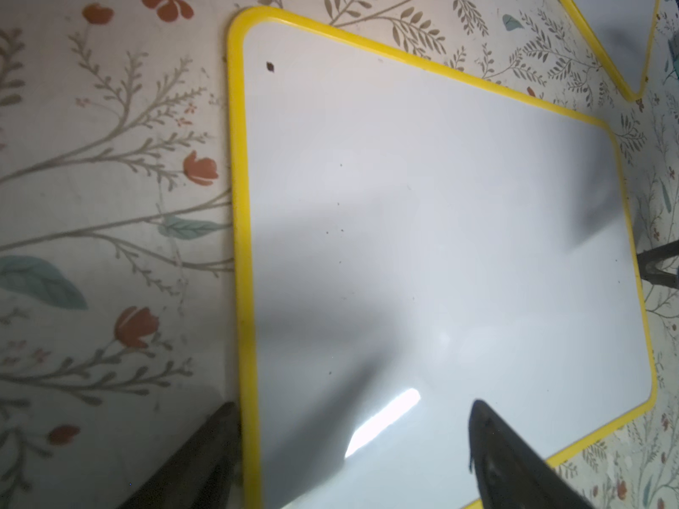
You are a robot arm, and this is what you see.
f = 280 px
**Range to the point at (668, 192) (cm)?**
27.2 cm

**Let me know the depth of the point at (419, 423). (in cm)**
12.7 cm

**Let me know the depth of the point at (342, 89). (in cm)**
13.2 cm

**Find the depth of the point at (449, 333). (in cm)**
13.9 cm

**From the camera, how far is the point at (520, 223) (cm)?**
16.9 cm

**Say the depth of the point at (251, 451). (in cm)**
10.0 cm

